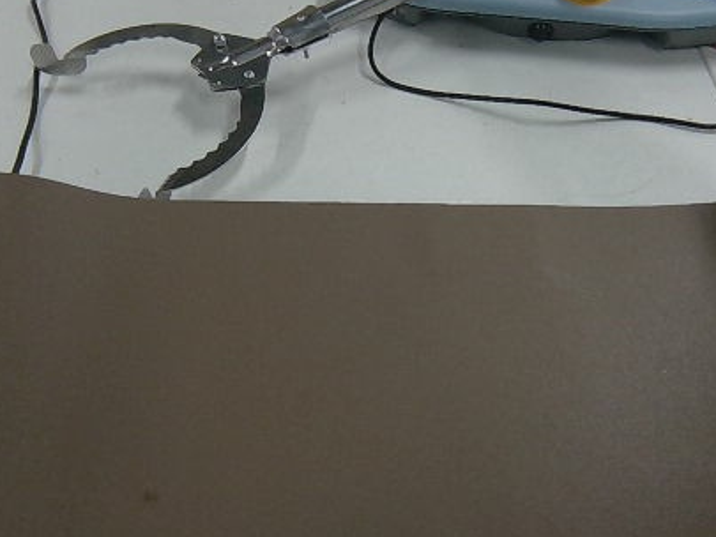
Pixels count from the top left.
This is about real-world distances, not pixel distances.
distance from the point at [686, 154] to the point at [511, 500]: 0.337 m
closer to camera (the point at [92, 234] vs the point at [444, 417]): the point at [444, 417]
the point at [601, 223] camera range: 0.299 m
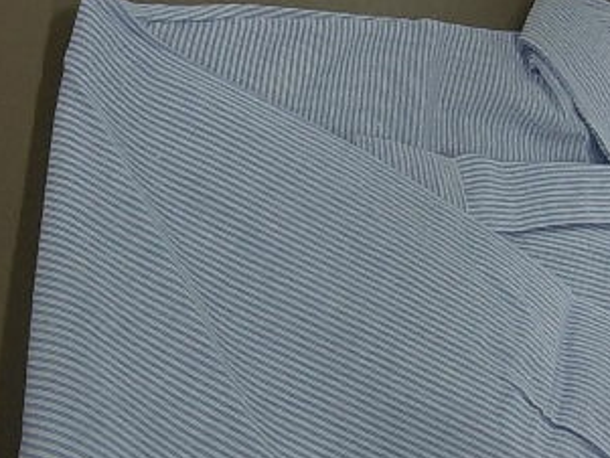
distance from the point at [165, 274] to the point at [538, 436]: 0.144 m
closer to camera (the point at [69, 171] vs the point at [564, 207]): the point at [69, 171]
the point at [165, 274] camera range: 0.306 m
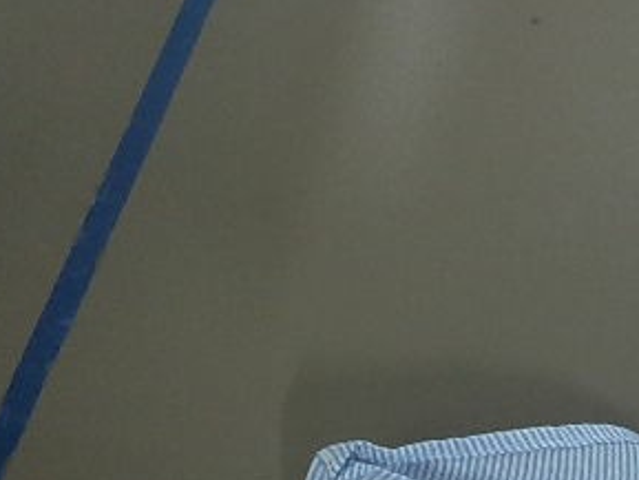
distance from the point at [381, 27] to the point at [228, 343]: 0.133 m
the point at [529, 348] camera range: 0.355 m
